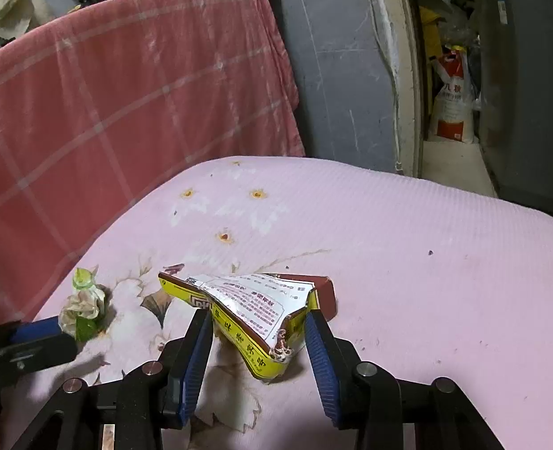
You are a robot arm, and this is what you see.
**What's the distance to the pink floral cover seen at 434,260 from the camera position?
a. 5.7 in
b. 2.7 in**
a

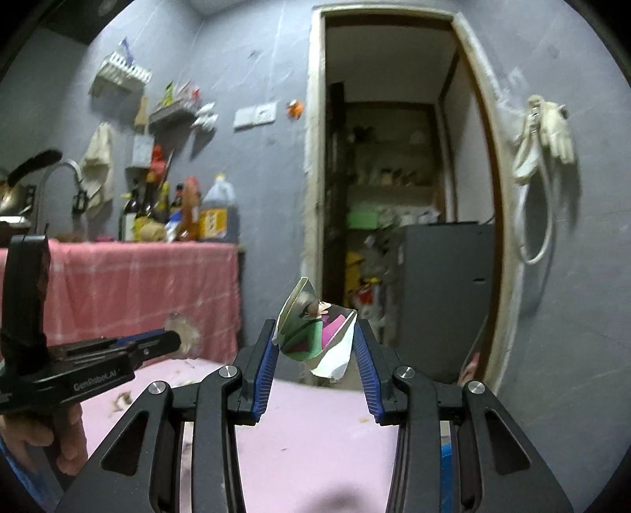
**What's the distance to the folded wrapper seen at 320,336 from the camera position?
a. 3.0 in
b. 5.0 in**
b

